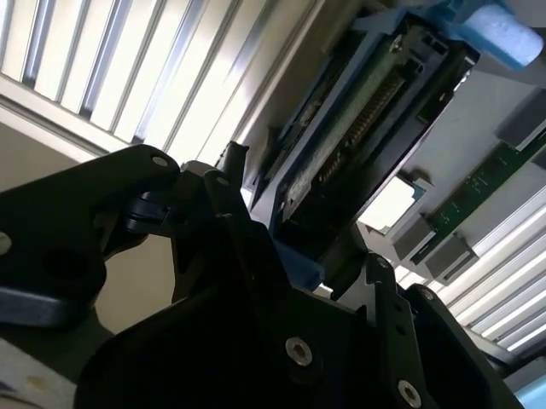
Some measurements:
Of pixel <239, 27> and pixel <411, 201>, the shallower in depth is pixel <239, 27>.
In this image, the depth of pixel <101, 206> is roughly 7.6 cm.
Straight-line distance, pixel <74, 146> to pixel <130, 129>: 4.8 cm.
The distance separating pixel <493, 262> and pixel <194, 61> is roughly 30.1 cm.
